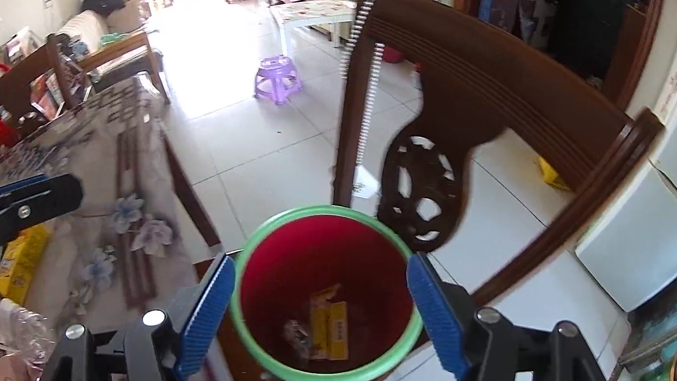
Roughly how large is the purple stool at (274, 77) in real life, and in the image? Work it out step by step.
Actual size ≈ 29.9 cm
Endpoints: (256, 72), (301, 86)
Size in the image = sqrt((301 - 256)^2 + (86 - 72)^2) = 47 px
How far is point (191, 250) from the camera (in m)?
1.116
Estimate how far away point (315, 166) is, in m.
1.412
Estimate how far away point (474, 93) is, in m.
0.275
